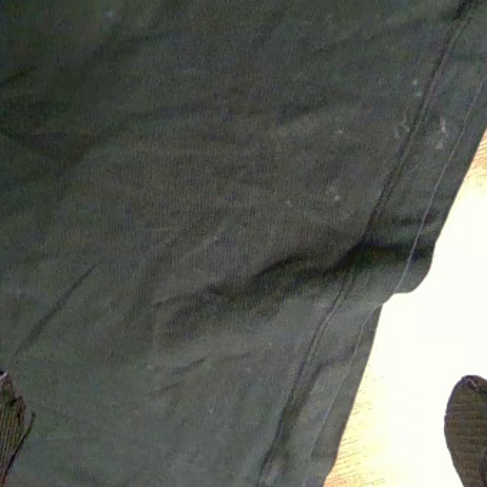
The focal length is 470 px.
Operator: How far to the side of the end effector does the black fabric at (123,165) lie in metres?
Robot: 0.055 metres left
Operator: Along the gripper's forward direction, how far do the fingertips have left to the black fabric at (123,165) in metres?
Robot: Approx. 0.150 metres
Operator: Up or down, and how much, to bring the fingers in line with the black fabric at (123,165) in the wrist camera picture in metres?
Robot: 0.003 metres up
